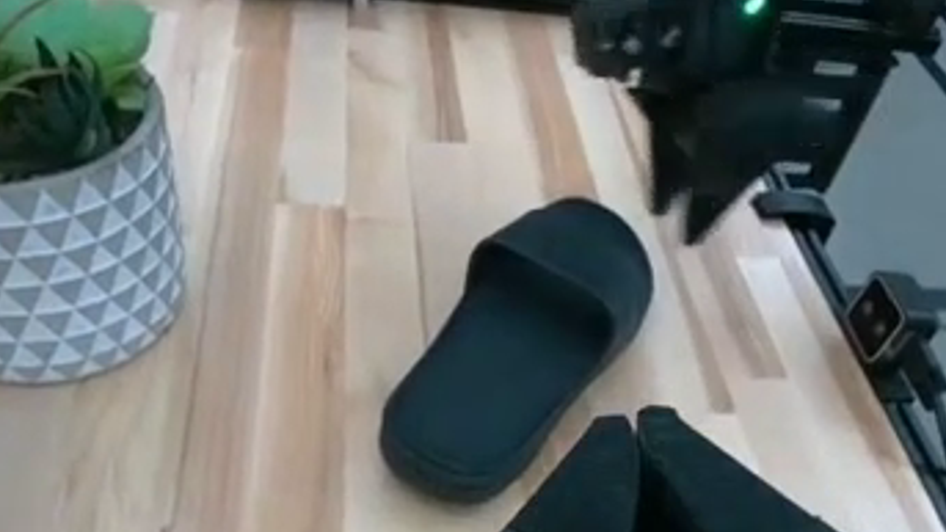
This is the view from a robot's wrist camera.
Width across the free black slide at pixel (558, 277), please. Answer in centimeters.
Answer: Roughly 8 cm.
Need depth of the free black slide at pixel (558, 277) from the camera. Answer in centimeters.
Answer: Roughly 48 cm.
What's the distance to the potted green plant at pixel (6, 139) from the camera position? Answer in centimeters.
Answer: Roughly 37 cm.
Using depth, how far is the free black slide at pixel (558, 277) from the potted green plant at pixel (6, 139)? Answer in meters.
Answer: Roughly 0.26 m.
